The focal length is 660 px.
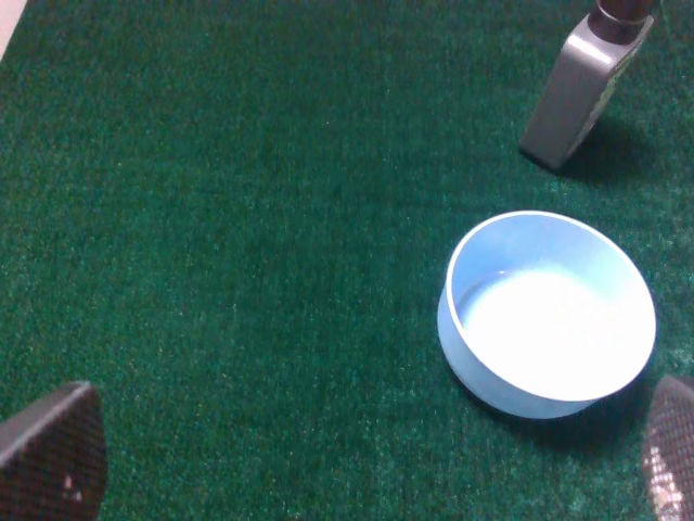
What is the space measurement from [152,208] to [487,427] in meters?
0.261

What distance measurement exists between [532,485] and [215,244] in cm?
24.4

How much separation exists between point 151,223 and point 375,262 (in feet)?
0.504

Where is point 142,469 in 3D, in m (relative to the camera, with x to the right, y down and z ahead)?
(-0.107, 0.113, 0.349)

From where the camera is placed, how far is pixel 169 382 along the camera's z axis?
381 mm

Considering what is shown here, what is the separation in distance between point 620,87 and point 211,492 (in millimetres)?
449

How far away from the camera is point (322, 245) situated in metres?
0.446

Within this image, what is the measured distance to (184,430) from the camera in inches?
14.36

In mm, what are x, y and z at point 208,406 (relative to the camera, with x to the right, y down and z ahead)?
(-77, 86, 374)

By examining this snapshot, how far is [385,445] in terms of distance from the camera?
37.0cm

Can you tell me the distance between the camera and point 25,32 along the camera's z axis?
0.555 meters

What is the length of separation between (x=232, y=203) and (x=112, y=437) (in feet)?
0.577

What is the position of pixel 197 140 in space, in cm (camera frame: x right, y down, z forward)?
(-11.0, -8.5, 49.4)

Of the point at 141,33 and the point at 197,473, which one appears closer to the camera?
the point at 197,473

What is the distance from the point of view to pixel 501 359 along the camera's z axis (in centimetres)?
40.2

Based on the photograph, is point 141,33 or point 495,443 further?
point 141,33

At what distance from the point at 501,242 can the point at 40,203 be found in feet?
1.012

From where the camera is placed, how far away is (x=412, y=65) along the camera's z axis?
0.558 m

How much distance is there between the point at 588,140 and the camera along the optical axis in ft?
1.702

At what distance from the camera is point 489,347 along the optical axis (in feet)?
1.334
